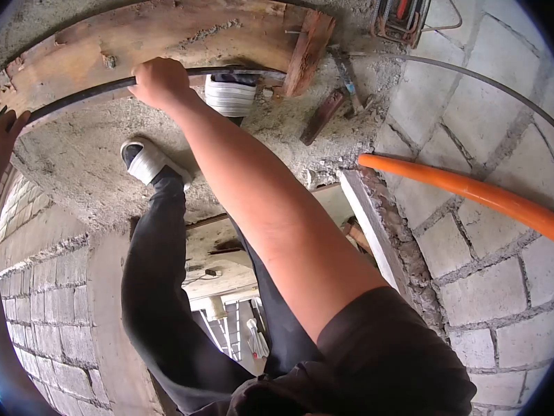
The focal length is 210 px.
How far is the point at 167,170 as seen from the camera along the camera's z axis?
0.563 meters

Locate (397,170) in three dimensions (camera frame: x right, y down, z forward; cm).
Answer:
(49.3, -15.3, 76.2)

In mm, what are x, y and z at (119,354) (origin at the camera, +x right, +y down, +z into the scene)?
(-544, 524, 456)

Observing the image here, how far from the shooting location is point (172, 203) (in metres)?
0.487

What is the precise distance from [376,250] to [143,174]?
0.859m

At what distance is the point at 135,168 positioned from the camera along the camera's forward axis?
1.680 ft

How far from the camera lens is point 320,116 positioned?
24.27 inches

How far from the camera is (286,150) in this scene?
0.747 metres

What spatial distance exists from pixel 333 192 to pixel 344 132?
0.705 metres

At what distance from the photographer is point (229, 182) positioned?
223 millimetres

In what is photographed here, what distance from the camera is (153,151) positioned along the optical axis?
52.3cm

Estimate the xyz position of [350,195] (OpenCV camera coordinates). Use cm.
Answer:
(32.0, -5.2, 88.4)

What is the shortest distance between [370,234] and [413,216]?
201 mm

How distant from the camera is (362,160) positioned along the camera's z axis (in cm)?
91.4

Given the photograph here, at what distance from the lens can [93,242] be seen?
0.688 metres

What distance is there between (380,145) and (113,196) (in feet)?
3.579
